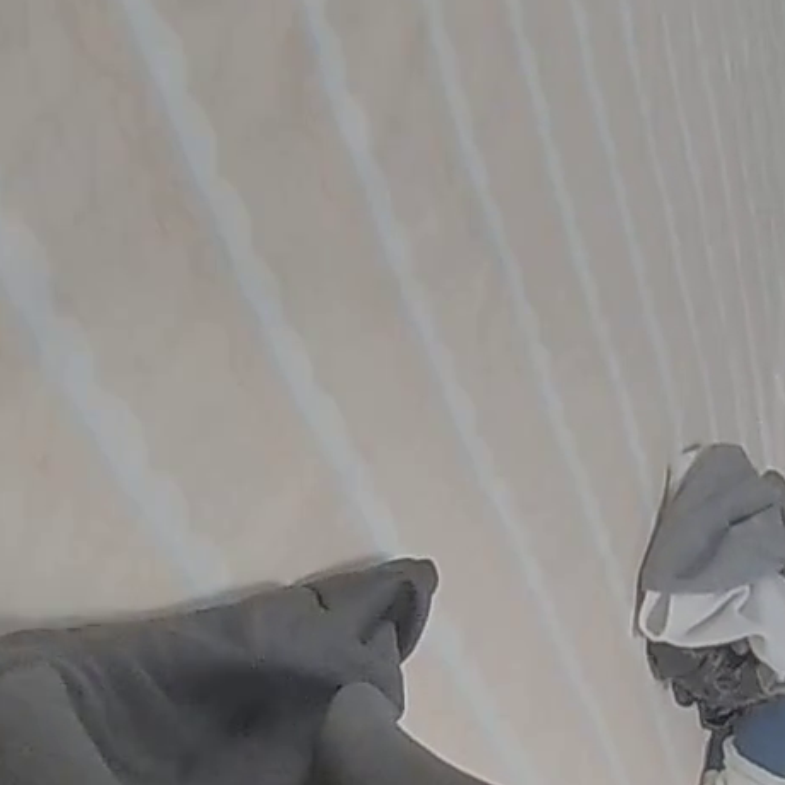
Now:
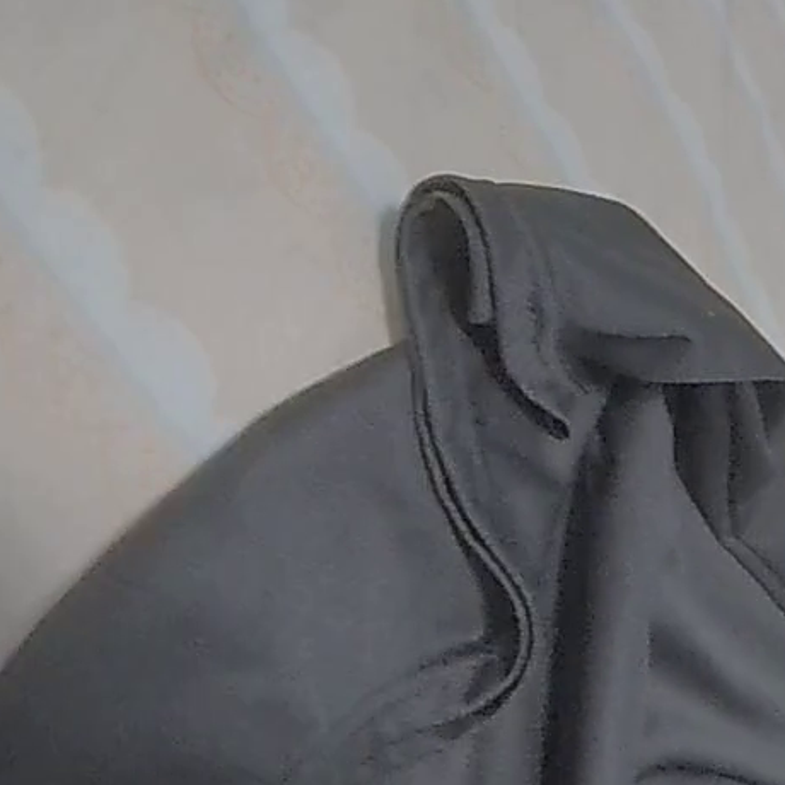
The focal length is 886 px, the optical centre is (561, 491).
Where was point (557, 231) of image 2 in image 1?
moved
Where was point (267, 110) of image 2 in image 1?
out of view
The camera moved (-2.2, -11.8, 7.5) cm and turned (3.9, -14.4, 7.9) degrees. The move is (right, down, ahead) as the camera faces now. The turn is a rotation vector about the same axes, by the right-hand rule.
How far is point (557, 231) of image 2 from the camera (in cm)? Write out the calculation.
In image 1: it moved, so can't triangulate
Depth ≈ 21.1 cm
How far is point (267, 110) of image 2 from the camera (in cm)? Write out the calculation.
In image 1: out of view, so can't triangulate
Depth ≈ 18.7 cm
